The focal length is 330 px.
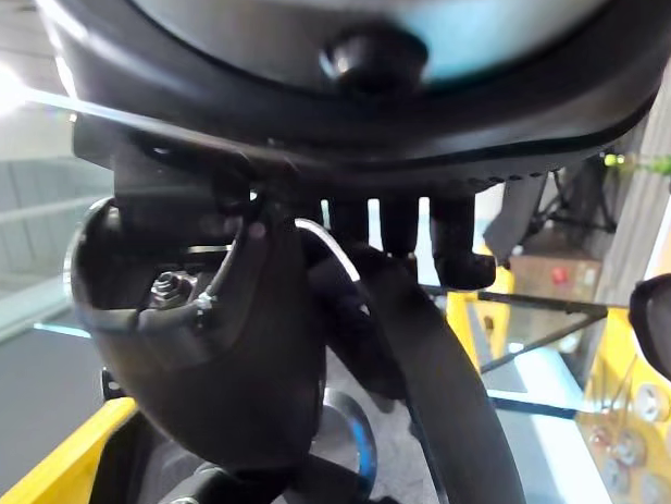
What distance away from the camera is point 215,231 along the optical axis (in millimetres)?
66

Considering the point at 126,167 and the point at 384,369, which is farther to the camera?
the point at 384,369

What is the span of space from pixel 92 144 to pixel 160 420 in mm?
61

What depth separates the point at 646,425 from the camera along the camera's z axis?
792 mm

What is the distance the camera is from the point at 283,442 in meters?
0.082

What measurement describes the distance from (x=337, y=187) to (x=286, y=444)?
0.211 feet

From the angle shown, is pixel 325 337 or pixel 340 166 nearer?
pixel 340 166

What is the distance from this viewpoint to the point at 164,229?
0.223ft

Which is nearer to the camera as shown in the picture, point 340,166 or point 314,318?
point 340,166

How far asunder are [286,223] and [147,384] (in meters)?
0.043

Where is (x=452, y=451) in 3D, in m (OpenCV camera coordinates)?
(0.030, 0.051, 0.083)

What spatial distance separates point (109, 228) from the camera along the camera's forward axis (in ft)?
0.238

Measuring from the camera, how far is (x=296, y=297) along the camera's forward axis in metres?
0.078

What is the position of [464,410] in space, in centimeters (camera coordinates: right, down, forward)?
(3.5, 4.3, 8.8)

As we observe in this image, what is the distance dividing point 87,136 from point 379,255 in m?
0.074

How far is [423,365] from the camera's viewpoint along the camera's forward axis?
88 millimetres

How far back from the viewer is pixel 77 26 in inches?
1.98

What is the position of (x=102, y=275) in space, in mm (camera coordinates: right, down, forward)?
(-48, 5, 70)

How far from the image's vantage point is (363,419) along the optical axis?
99 millimetres

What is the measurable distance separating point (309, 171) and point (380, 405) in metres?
0.071

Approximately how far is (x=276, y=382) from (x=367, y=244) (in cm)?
5.1
